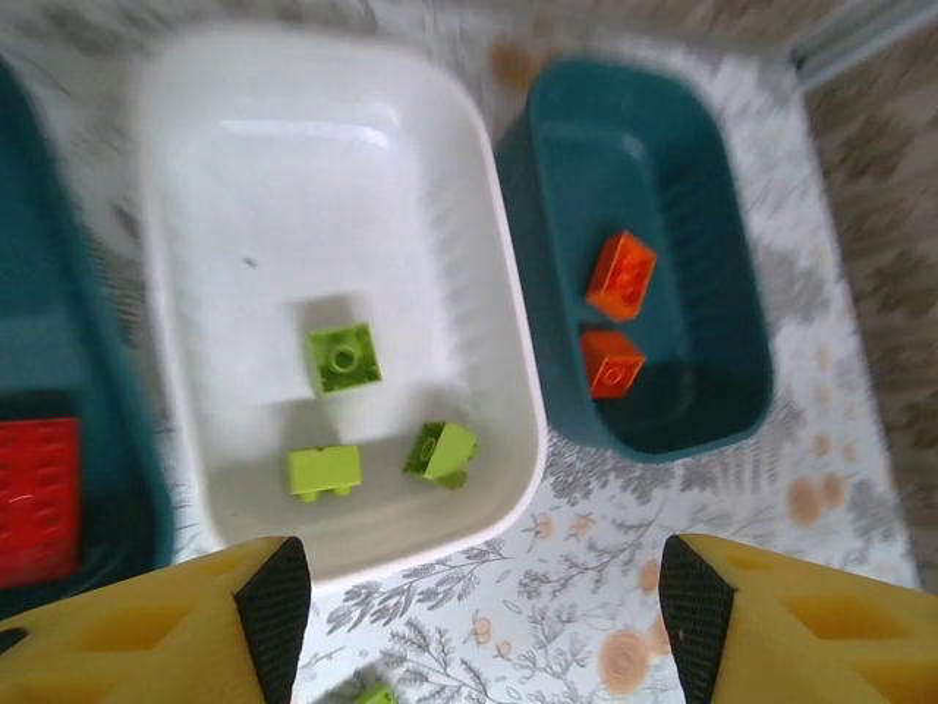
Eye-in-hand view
**Were the orange lego near (620,279) exchanged with an item placed at the very middle of the picture, in which direction, right or left, would the orange lego near (620,279) be carried?**
left

**After turning the printed photo 180 degrees, which side of the red lego near (37,448) is the orange lego near (620,279) on, right or left?**
left

**Sorting objects by depth in ascending order, with depth measured from the camera, which comes first, the red lego near (37,448) or the orange lego near (620,279)?**
the red lego

**If an editor dragged the two together until they overlapped, respecting occlusion by depth, which of the red lego near (37,448) or the orange lego near (620,279) would stay fully visible?**
the red lego

**To drag a selection box from the center of the orange lego near (620,279) to the center of the red lego near (37,448) in top-origin pixel coordinates, would the y displacement be positive or negative?**
positive

